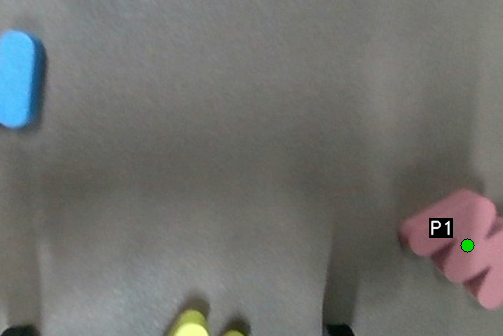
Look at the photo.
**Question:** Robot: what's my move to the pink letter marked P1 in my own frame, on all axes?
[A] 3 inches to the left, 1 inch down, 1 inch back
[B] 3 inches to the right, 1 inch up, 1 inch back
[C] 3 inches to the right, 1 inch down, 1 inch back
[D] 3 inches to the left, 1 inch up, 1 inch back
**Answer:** [B] 3 inches to the right, 1 inch up, 1 inch back

